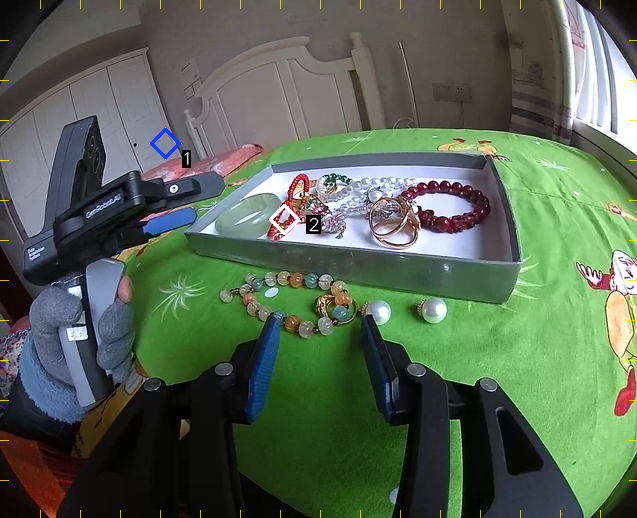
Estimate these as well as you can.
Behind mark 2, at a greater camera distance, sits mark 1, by 154.6cm.
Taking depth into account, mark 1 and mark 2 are 238.1cm apart.
